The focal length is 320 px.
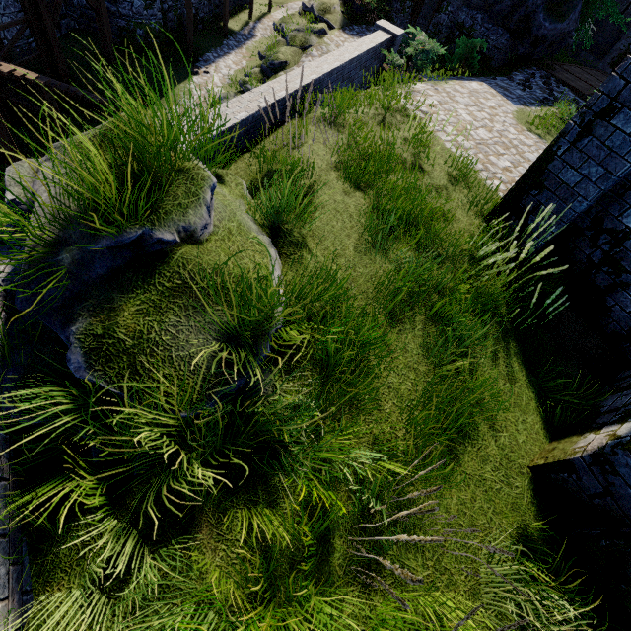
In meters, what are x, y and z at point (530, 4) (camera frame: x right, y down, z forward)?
(8.93, -12.89, 13.08)

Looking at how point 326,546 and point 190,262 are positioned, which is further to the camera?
point 190,262

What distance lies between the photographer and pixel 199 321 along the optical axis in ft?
8.63

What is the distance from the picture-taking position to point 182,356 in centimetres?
252

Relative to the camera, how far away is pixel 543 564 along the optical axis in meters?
2.68

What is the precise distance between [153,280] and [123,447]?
4.42ft

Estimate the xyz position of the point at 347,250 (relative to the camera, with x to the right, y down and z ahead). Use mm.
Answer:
(431, -868, 4242)

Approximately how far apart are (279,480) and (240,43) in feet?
76.9

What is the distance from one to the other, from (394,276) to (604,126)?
3188 millimetres

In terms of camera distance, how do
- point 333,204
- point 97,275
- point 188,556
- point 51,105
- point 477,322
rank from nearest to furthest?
point 188,556 → point 97,275 → point 477,322 → point 333,204 → point 51,105

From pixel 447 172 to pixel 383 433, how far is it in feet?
18.4

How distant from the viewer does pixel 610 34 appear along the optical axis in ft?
65.1

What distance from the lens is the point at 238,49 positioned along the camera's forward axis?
17.7 metres

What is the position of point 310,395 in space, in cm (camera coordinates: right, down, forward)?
(-5, 76, 297)

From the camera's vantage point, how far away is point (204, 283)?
8.86ft

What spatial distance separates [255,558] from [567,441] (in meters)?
3.05

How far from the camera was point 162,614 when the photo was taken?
1771 mm

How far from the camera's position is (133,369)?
2379 millimetres

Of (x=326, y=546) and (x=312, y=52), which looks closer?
(x=326, y=546)

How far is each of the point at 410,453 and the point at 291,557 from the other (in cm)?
134

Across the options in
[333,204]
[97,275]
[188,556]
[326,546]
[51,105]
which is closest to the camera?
[188,556]

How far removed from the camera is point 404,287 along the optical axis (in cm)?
414

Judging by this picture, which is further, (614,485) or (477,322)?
(477,322)
